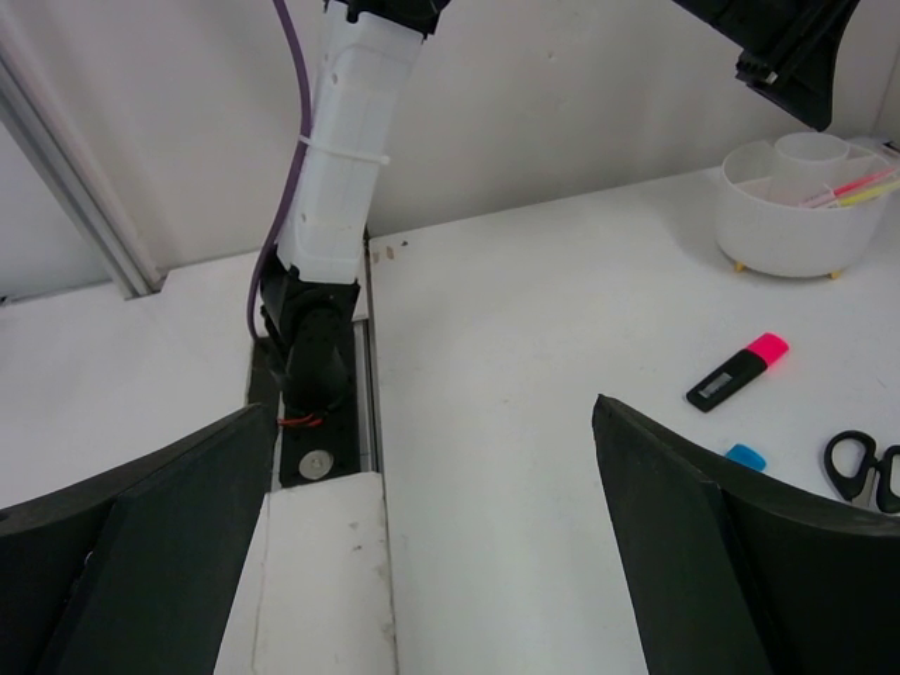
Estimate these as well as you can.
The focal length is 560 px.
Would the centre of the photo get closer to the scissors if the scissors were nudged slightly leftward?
Yes.
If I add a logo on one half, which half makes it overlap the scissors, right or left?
Right.
